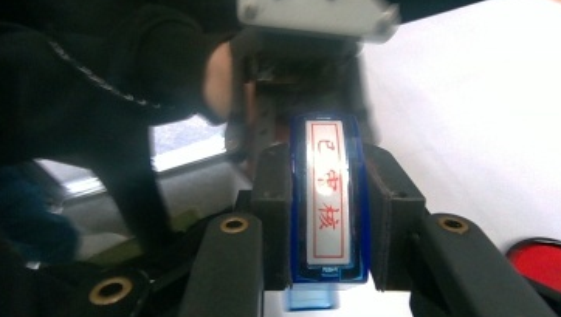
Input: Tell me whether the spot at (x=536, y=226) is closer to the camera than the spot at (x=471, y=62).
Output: yes
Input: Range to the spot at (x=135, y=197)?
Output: approximately 0.478 meters
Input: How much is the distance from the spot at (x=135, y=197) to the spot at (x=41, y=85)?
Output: approximately 0.224 meters
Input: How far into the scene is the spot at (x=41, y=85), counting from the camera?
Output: approximately 0.285 meters
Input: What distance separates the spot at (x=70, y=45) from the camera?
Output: approximately 0.293 meters
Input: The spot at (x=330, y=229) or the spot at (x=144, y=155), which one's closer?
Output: the spot at (x=330, y=229)
